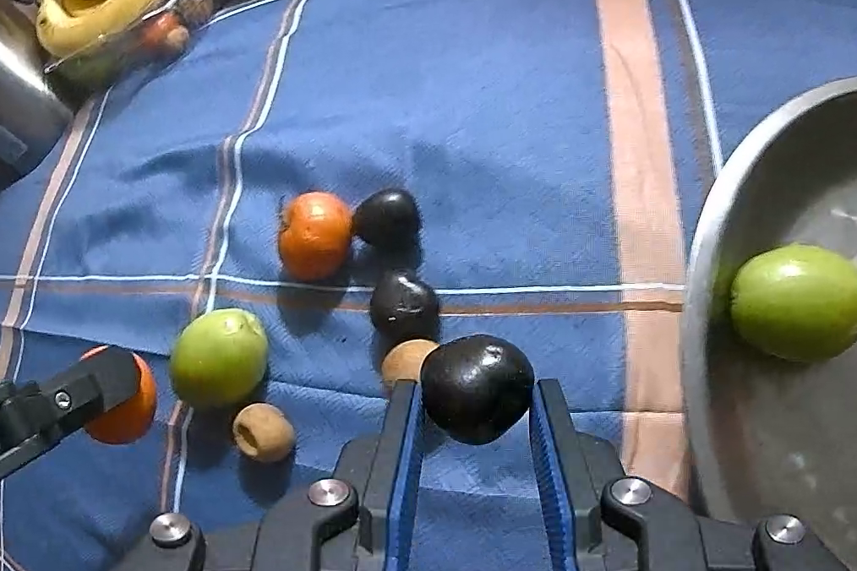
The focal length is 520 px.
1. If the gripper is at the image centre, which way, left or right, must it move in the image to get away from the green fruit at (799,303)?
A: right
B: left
B
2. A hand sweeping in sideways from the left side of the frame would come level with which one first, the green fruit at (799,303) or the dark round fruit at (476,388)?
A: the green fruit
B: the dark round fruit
B
